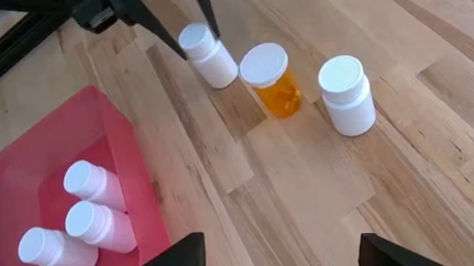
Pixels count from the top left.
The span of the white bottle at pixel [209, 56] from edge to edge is 38 mm.
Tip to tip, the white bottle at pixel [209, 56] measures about 77 mm.
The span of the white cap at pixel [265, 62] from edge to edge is 44 mm.
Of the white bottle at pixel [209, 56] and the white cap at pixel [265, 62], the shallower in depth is the white cap.
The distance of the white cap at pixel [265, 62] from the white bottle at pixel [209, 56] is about 85 mm.
